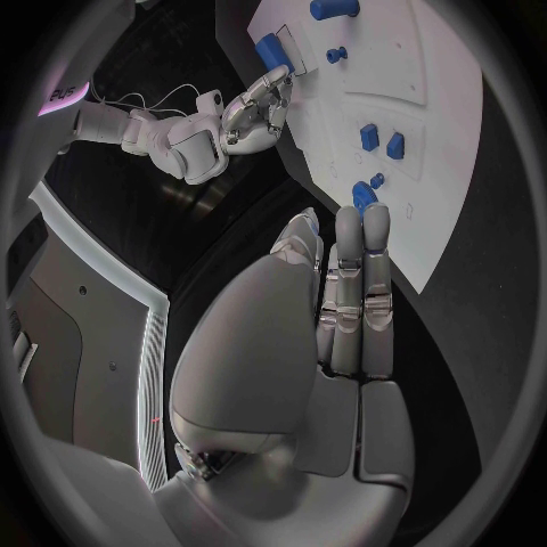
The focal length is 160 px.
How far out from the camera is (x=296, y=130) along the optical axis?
29.2 centimetres

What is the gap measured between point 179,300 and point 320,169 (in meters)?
1.403

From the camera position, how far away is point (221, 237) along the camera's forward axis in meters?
1.152

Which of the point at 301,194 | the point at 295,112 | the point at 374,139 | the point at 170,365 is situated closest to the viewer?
the point at 374,139

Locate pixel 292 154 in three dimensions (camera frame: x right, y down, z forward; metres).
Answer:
(0.059, -0.325, 0.456)

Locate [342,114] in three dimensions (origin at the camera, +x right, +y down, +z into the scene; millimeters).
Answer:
(92, -175, 153)

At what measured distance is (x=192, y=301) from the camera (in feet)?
3.640

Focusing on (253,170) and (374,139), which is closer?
(374,139)

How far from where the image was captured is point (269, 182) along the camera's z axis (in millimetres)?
997

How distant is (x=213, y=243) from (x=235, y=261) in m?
0.389

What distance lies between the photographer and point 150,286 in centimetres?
125.7

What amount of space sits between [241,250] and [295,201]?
412mm

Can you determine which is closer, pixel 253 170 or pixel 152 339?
pixel 253 170

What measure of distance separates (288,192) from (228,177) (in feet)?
1.321

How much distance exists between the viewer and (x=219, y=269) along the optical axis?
40.26 inches

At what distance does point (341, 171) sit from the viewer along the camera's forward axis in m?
0.251

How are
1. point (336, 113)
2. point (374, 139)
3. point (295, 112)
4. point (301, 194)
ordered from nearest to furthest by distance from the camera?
point (374, 139) < point (336, 113) < point (295, 112) < point (301, 194)

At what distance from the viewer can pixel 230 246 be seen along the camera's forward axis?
1.031m

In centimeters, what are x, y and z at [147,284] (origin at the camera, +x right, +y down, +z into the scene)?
(-126.8, 7.2, 123.3)

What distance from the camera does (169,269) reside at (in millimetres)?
1257

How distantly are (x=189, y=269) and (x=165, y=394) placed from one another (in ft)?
3.121

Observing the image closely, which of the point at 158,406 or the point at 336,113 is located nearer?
the point at 336,113

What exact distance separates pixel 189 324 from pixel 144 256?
0.681 m
